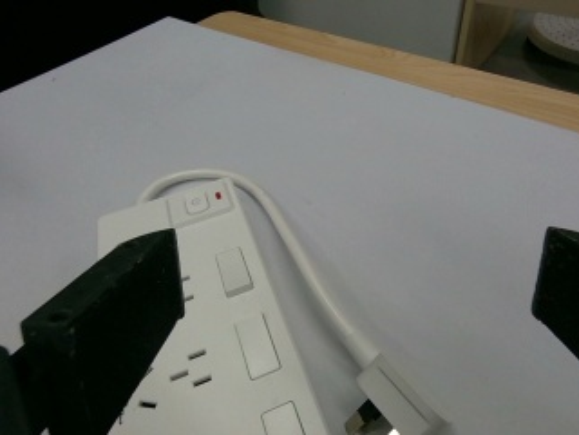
Operator: Farther one, point (248, 318) or point (455, 109)?
1) point (248, 318)
2) point (455, 109)
Robot: 2
Operator: Estimate depth: point (234, 383).
1) 16.6 centimeters
2) 28.2 centimeters
Robot: 1
Operator: How far from the camera would you say point (523, 374) is?
1) 49.7 centimeters
2) 29.3 centimeters
3) 10.2 centimeters
4) 17.3 centimeters
Robot: 4
Operator: Which sits further from the lens, point (462, 73) or point (453, 307)?
1) point (462, 73)
2) point (453, 307)
Robot: 1
Operator: How far into the scene is point (42, 100), counting from the camera?
1) 41.4 centimeters
2) 22.0 centimeters
Robot: 1
Operator: Give the 3D distance separating point (453, 307) and point (234, 383).
1) 11.7 centimeters
2) 5.5 centimeters
Robot: 1
Operator: How much is the distance from point (462, 73) to point (248, 318)?
1) 16.7 centimeters
2) 35.0 centimeters
3) 11.5 centimeters
4) 24.1 centimeters
Robot: 2
